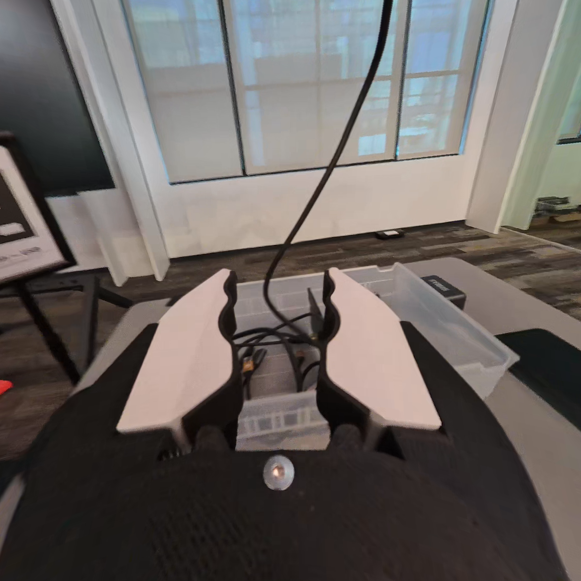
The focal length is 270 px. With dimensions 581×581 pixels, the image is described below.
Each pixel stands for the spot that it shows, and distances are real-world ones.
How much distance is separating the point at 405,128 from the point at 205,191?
2.054 meters

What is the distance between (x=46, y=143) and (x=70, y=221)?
1643mm

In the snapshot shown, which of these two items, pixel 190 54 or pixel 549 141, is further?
pixel 549 141

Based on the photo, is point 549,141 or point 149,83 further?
point 549,141

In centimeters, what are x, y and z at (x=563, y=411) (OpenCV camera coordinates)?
(29.5, 13.0, 30.0)

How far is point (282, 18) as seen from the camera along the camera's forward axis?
2095 mm

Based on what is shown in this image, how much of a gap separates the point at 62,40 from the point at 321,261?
2.053 metres

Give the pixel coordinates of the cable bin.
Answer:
(446, 333)

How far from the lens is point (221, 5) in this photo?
6.541 feet

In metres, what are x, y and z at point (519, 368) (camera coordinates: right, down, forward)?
(0.294, 0.099, 0.355)

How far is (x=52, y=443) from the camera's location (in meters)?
0.057

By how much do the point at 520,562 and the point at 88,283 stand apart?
165.3 centimetres

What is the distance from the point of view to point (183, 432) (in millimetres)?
63

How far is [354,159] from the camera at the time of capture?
8.797 feet

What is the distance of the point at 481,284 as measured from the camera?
0.538 m

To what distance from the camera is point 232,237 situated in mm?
2736

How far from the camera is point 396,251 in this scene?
258.6 cm

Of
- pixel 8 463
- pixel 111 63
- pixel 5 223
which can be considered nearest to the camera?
pixel 8 463
